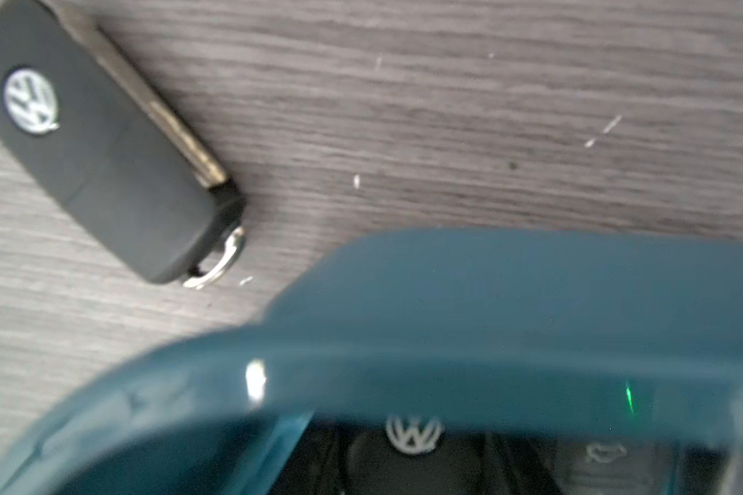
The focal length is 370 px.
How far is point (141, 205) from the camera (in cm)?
8.4
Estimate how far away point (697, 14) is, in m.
0.07
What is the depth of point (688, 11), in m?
0.07
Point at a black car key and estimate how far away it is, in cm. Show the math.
Position in the image: (77, 115)
Endpoints: (50, 194), (159, 96)
Apparent size = √((159 - 50)² + (194 - 96)²) = 147 px
True size ≈ 3.4 cm
Distance = focal length · true size / apparent size = 370 · 3.4 / 147 = 8.6 cm
